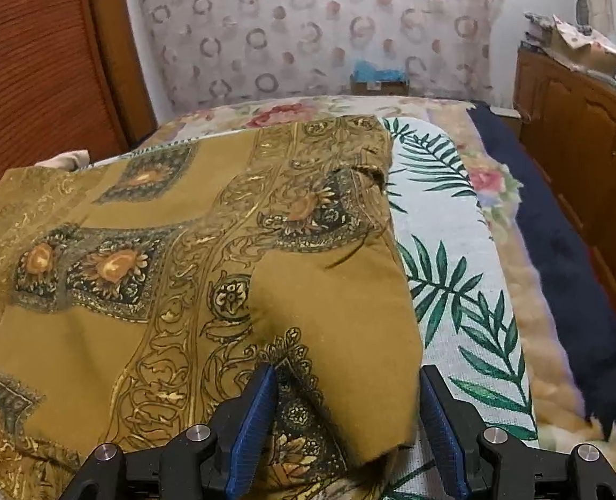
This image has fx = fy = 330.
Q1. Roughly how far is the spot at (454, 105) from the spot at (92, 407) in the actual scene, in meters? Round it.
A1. 1.41 meters

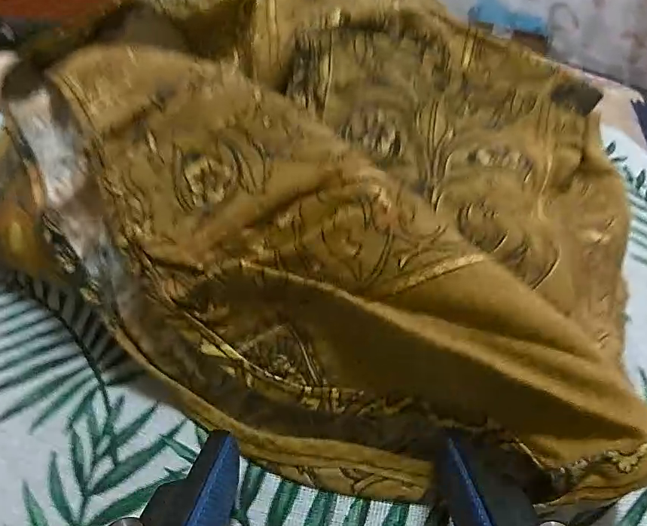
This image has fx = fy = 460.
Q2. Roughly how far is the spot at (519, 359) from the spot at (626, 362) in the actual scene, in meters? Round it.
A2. 0.09 meters

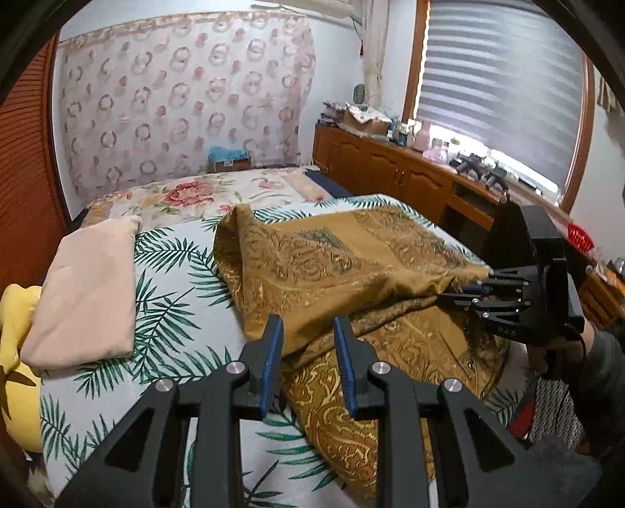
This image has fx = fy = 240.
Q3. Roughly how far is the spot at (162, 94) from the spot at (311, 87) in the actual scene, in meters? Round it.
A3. 1.30 meters

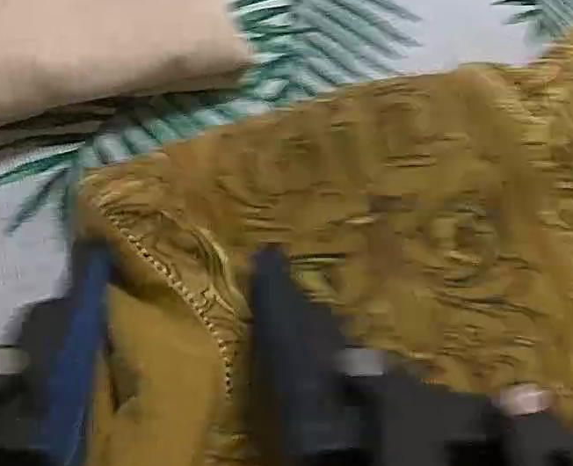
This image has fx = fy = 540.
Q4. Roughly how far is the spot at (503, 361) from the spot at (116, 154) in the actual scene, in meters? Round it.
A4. 0.11 meters

